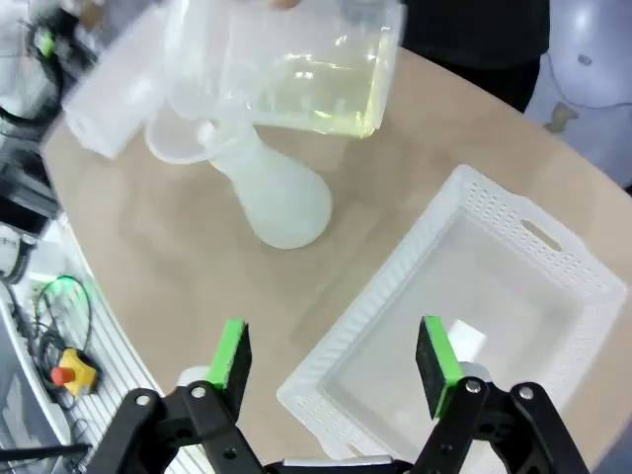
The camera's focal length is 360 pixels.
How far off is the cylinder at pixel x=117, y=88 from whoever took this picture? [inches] It's roughly 25.9 in from the lens.
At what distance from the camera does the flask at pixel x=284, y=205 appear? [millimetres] That's 362 mm.
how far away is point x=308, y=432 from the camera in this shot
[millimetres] Around 362 mm.
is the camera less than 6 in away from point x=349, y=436 no
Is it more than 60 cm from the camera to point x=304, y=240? no
